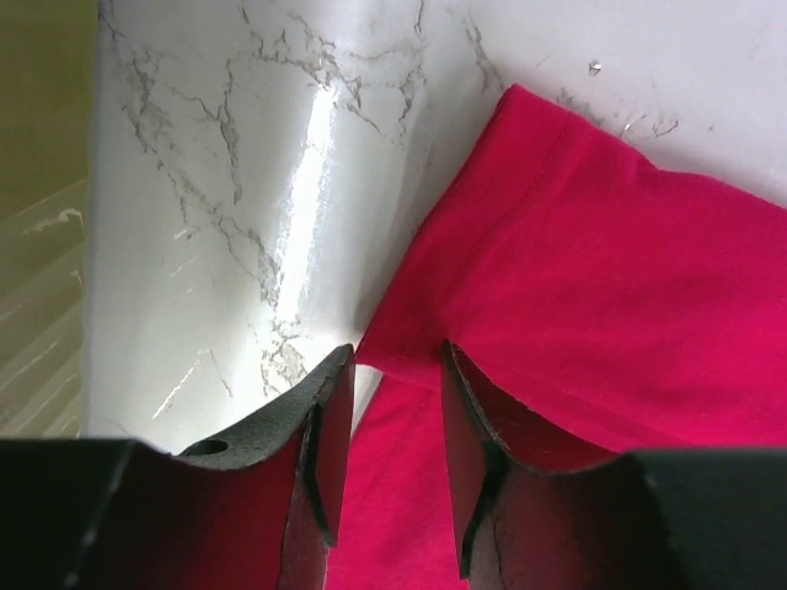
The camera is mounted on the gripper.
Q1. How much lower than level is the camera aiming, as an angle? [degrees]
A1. approx. 62°

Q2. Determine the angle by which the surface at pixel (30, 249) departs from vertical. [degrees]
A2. approx. 3°

